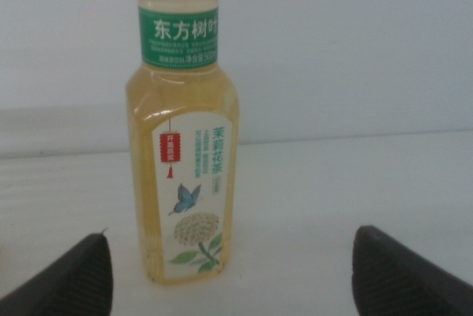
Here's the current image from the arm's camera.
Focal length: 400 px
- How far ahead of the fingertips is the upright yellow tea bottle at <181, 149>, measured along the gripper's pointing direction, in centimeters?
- 10 cm
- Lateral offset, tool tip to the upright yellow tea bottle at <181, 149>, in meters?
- 0.02 m to the left
